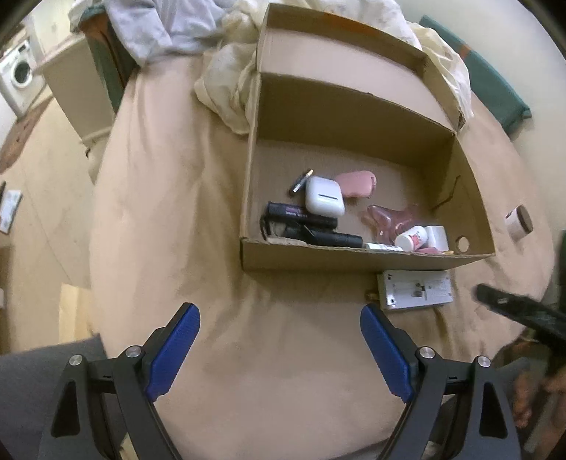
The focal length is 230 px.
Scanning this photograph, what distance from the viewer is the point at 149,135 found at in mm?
261

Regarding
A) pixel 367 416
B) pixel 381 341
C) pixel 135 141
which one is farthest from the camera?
pixel 135 141

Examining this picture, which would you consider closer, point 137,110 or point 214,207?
point 214,207

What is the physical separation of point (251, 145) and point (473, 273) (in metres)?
0.375

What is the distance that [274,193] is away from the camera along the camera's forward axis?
26.0 cm

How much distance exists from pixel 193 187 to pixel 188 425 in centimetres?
26.3

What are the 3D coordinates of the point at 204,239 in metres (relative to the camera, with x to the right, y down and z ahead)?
(-0.081, 0.010, 0.224)

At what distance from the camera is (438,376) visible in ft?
0.169

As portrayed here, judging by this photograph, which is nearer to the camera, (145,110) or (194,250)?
(194,250)

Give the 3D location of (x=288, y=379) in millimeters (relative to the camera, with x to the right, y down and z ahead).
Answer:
(6, 145, 186)

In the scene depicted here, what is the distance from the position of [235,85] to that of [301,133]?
119 millimetres

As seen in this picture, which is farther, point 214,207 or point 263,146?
point 263,146

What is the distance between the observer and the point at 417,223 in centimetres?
28.2

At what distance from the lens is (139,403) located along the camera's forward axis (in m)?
0.041

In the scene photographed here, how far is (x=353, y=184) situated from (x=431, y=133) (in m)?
0.147

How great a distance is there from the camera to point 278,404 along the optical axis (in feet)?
0.570

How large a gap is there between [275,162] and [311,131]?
6.2cm

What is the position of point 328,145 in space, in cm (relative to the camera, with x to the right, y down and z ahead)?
(6.3, -11.8, 29.6)

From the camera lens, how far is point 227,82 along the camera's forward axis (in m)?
0.267

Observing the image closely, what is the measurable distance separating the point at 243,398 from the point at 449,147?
408 mm

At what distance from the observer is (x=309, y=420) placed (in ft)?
0.556

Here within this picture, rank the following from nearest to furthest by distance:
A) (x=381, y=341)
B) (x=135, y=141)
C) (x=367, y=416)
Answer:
1. (x=381, y=341)
2. (x=367, y=416)
3. (x=135, y=141)

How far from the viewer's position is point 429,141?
0.855 feet
